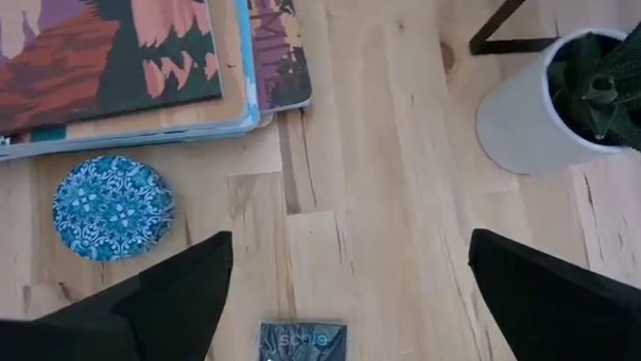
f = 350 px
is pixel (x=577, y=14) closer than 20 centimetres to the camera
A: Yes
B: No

B: No

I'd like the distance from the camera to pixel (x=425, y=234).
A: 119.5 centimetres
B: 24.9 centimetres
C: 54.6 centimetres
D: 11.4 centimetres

B: 24.9 centimetres

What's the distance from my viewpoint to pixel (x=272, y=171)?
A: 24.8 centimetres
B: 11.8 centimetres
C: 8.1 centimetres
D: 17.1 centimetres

A: 24.8 centimetres

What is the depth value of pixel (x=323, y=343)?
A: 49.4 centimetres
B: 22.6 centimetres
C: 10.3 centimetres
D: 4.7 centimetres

B: 22.6 centimetres

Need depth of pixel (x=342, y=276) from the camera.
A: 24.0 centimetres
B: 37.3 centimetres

A: 24.0 centimetres

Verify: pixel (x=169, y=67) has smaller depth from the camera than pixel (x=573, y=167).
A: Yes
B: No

A: Yes

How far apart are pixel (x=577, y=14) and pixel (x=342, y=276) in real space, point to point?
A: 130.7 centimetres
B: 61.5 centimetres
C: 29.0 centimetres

C: 29.0 centimetres

